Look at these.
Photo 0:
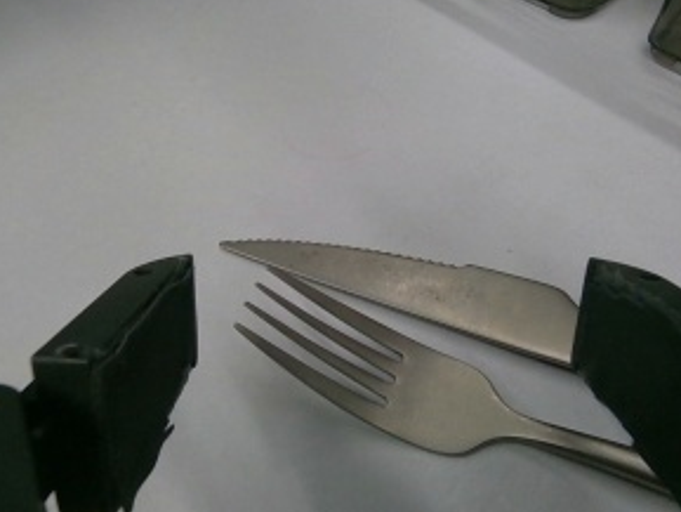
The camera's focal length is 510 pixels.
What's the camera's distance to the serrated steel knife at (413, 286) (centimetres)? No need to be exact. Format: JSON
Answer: {"estimate_cm": 14}
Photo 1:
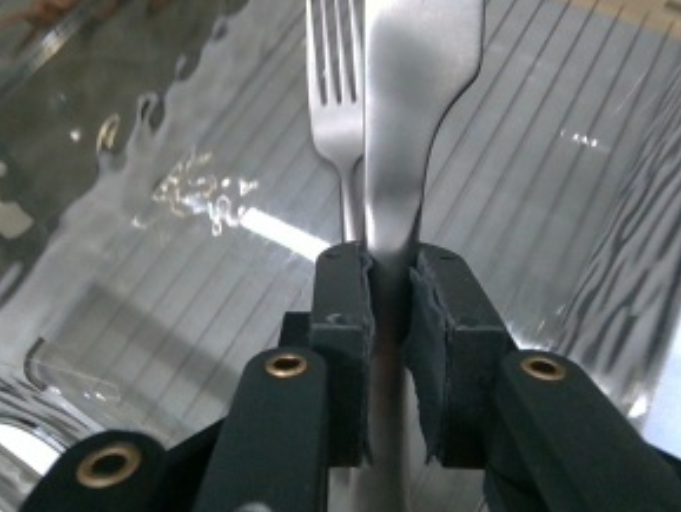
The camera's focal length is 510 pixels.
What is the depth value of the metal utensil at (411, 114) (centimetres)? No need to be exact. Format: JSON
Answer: {"estimate_cm": 9}
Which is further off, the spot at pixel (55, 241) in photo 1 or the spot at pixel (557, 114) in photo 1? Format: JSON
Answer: {"estimate": "spot at pixel (557, 114) in photo 1"}
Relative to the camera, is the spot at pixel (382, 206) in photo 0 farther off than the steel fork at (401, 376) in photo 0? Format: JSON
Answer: {"estimate": true}
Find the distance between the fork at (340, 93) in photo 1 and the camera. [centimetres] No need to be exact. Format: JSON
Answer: {"estimate_cm": 20}
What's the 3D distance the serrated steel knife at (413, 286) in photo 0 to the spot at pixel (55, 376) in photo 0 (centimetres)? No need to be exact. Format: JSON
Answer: {"estimate_cm": 9}
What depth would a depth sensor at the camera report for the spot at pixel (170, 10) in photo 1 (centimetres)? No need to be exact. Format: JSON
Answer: {"estimate_cm": 16}
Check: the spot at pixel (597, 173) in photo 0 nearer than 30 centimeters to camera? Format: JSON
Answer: {"estimate": true}
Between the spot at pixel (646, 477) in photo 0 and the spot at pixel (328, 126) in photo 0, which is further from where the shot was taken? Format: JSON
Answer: {"estimate": "spot at pixel (328, 126) in photo 0"}
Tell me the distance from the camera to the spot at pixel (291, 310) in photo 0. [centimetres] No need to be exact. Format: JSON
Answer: {"estimate_cm": 14}
